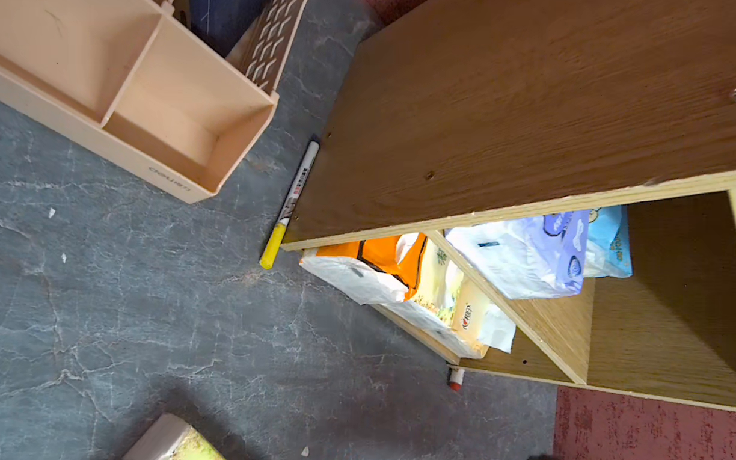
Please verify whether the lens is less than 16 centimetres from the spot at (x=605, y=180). No.
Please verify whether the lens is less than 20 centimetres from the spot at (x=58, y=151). No.
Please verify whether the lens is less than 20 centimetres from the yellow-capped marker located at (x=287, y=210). No.
